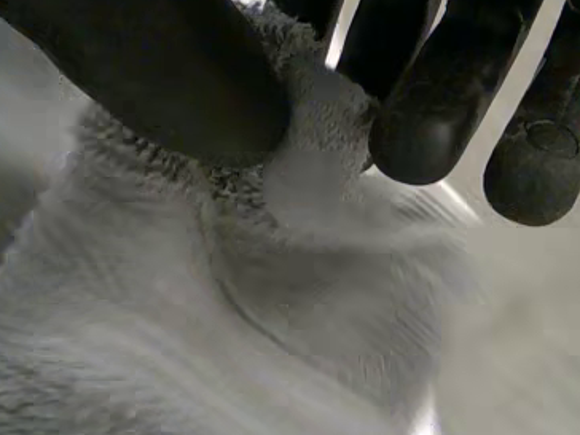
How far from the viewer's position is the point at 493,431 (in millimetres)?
576

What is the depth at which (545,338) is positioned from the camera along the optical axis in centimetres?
57.0

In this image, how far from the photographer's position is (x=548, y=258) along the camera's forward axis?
0.586m

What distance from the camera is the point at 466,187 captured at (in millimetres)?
647

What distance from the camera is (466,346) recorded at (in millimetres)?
608

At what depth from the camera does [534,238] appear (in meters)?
0.597

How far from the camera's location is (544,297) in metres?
0.579

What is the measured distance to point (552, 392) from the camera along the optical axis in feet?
1.824
